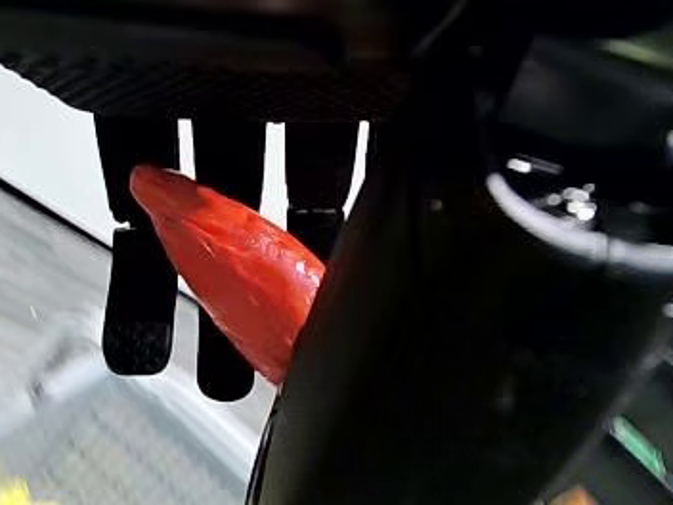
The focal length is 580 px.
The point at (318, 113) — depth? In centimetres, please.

About 8.9 centimetres

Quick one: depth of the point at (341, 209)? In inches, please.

About 6.1 inches

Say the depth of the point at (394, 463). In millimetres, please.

About 67 millimetres

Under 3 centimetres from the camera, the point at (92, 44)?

No

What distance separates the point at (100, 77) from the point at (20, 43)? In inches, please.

About 0.6 inches

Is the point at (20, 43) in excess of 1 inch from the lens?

Yes

